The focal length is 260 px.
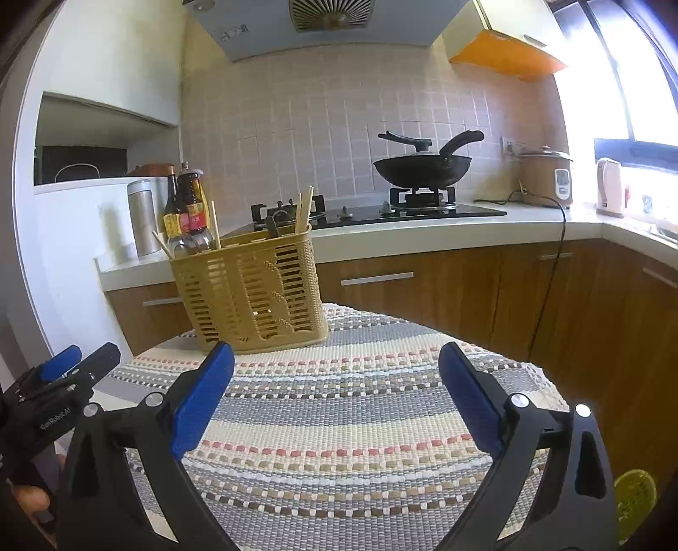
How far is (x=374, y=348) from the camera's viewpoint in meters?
0.308

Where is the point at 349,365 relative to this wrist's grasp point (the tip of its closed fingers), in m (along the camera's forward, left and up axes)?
(0.156, -0.012, -0.065)

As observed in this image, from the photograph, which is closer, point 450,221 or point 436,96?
point 450,221

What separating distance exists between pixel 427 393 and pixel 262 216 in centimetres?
70.5

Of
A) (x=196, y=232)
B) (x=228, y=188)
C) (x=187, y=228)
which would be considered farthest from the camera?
(x=228, y=188)

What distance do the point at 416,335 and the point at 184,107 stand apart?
1273 mm

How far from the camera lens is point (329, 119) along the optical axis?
918 mm

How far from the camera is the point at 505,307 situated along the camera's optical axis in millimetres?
557

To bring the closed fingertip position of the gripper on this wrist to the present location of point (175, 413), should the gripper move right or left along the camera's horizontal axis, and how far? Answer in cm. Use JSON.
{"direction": "left", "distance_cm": 5.2}

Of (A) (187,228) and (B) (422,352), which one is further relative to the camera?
(A) (187,228)

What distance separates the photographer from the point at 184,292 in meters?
0.295

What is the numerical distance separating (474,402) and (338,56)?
4.019 feet

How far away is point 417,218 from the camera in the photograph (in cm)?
55.6

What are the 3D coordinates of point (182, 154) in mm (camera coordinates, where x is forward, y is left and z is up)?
(909, 689, 534)

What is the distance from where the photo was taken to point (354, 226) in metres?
0.530

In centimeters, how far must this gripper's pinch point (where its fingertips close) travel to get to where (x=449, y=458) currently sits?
13.8

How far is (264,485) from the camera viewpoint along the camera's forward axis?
0.491ft

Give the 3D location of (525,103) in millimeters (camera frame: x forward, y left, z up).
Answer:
(858, -964, 891)

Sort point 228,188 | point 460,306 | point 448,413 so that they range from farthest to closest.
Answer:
point 228,188
point 460,306
point 448,413

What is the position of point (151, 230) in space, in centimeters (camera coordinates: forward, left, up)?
(53.6, 47.7, 11.6)

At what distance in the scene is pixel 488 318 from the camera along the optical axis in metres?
0.566

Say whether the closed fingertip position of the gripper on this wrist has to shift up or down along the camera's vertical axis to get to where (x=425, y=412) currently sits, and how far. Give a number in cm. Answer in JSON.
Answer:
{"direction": "down", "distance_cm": 8.7}

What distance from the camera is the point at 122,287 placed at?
1.590 ft

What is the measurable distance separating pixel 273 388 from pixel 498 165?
1.268 metres

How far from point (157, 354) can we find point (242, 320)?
0.184m

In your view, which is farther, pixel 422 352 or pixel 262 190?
pixel 262 190

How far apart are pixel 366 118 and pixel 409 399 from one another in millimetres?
1031
